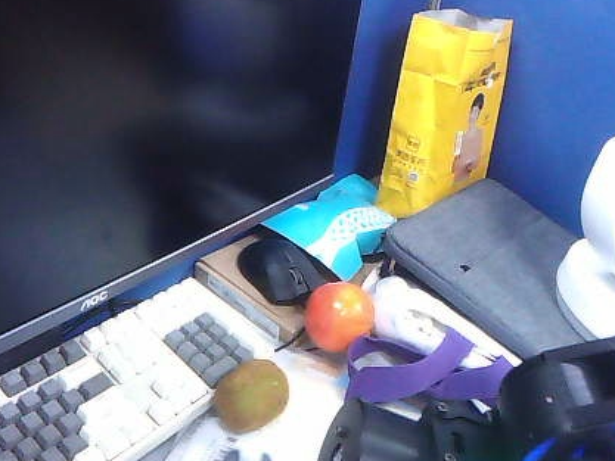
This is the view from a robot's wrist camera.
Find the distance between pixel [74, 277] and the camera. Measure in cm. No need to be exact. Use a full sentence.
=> From where the picture was taken, pixel [74, 277] is about 50cm away.
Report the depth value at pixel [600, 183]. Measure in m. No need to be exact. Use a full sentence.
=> Measured from the camera, pixel [600, 183] is 0.68m away.
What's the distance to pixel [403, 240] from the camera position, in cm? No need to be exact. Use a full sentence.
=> The camera sees pixel [403, 240] at a depth of 79cm.
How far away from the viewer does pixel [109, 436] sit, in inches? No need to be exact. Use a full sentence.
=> From the viewpoint of this photo, pixel [109, 436] is 23in away.
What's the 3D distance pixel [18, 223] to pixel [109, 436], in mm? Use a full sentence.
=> A straight line from pixel [18, 223] to pixel [109, 436] would be 242mm long.
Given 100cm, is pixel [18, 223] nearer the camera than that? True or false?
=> true
